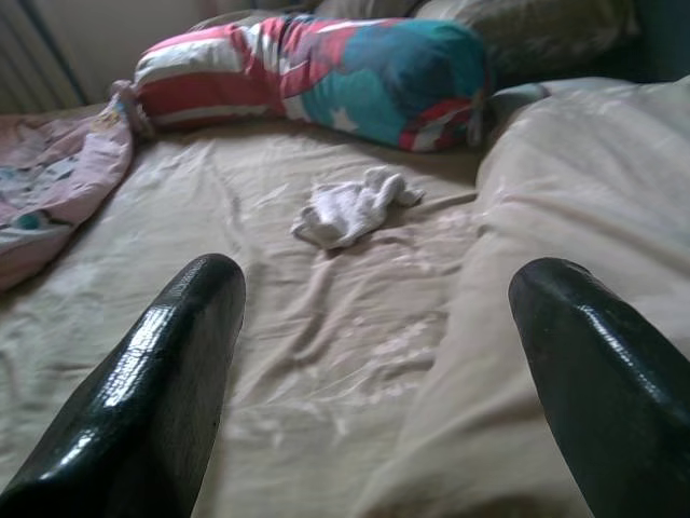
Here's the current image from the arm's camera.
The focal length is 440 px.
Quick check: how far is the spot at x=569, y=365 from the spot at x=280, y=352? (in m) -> around 0.398m
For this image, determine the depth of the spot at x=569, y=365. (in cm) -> around 7.8cm
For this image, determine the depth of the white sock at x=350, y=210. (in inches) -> around 24.3in
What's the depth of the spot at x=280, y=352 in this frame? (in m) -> around 0.453m
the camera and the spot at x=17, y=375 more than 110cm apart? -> no
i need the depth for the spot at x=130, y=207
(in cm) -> around 78.1cm
